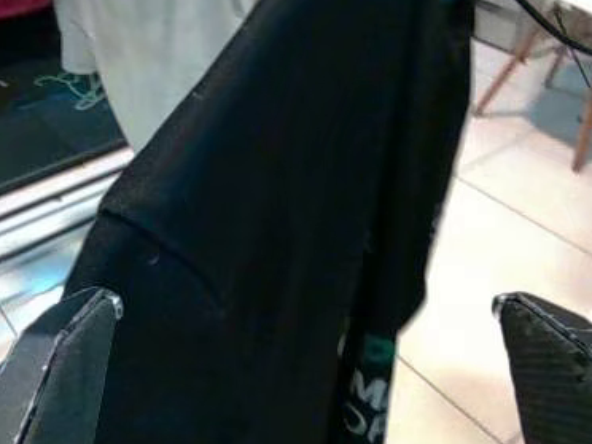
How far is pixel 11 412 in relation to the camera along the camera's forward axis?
74mm

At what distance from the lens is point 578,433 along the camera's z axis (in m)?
0.085

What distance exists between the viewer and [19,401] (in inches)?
2.94

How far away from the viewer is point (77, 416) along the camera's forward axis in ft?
0.263

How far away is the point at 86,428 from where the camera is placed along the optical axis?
0.084 metres

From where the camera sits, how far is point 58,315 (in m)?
0.093

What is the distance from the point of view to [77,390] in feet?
0.266

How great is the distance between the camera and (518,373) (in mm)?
99
